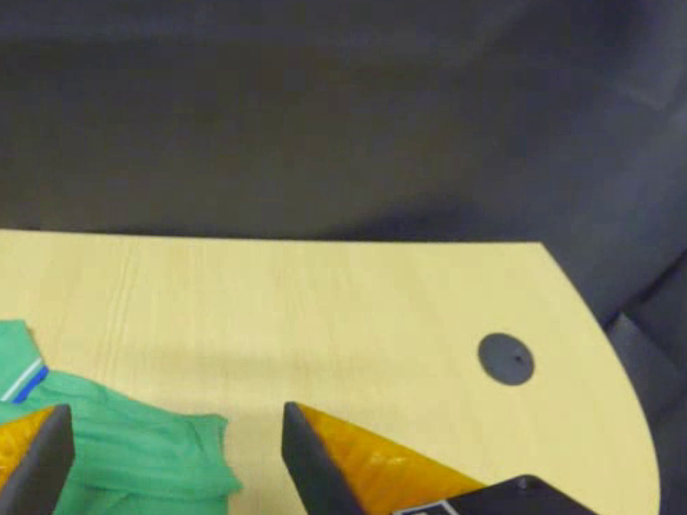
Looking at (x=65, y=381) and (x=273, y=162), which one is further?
(x=273, y=162)

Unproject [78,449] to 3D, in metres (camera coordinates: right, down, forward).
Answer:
(-0.128, 0.122, 0.185)

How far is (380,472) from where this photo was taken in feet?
0.354

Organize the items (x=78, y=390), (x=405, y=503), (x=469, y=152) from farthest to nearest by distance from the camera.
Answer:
(x=469, y=152) > (x=78, y=390) > (x=405, y=503)

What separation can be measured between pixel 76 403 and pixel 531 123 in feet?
1.375

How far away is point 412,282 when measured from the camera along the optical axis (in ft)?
1.262

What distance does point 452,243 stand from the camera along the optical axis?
1.463 feet

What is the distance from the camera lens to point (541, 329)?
1.233 ft

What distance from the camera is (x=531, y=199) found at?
43.4 centimetres

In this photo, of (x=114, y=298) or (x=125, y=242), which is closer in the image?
(x=114, y=298)

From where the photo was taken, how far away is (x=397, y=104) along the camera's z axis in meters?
0.306

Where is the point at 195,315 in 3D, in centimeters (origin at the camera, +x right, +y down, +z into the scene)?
(-10.0, 4.7, 29.3)

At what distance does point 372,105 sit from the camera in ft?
0.990

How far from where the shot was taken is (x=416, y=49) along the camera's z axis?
0.274 meters

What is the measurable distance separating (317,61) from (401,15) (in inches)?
2.74

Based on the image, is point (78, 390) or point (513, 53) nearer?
point (78, 390)

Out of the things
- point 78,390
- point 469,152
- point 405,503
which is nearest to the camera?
point 405,503

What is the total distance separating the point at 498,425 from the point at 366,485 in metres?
0.221

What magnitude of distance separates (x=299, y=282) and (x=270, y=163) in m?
0.106

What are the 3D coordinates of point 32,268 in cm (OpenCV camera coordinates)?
(-23.2, 1.4, 27.6)

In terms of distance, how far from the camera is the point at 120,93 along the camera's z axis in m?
0.237

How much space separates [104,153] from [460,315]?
0.315m

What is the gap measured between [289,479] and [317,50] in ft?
0.944
